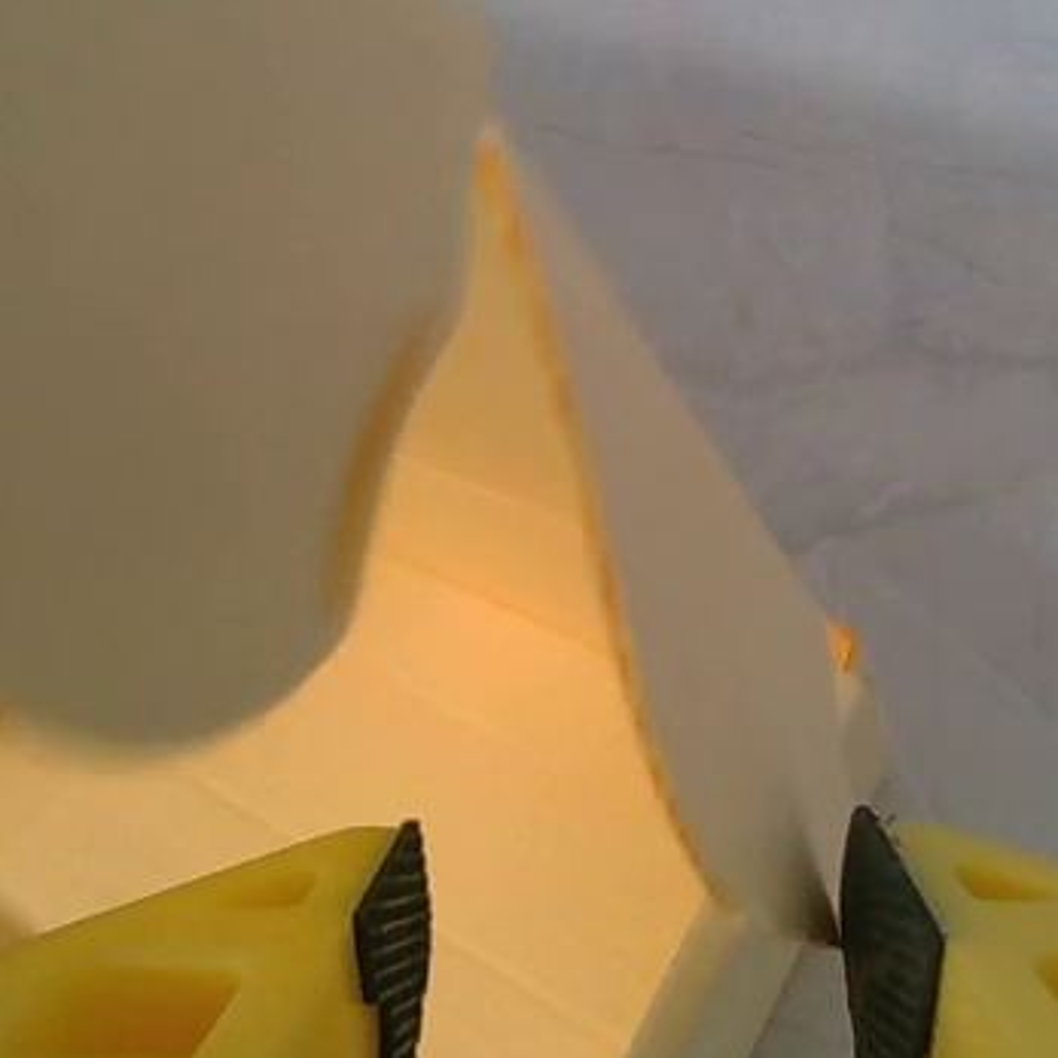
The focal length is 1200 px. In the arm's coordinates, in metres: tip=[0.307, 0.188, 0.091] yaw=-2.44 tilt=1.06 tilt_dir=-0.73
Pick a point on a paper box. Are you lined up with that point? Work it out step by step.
Paper box: at (580, 623)
Going straight down, the gripper lands at: (789, 1023)
Error right in the image ≈ -0.028 m
Error up in the image ≈ 0.059 m
Image right, in the arm's axes = (cos(yaw), sin(yaw)) = (cos(-2.44), sin(-2.44)) = (-0.764, -0.645)
Image up, in the arm's axes = (-sin(yaw), cos(yaw)) = (0.645, -0.764)
Move = error right × image right + error up × image up = -0.028 × (-0.764, -0.645) + 0.059 × (0.645, -0.764) = (0.059, -0.027) m
Target = tip + move = (0.307, 0.188) + (0.059, -0.027) = (0.366, 0.161) m
Length of the move = √(0.059² + (-0.027)²) = 0.065 m
Lined up (within 0.02 m)? 0.065 ≥ 0.02, so no
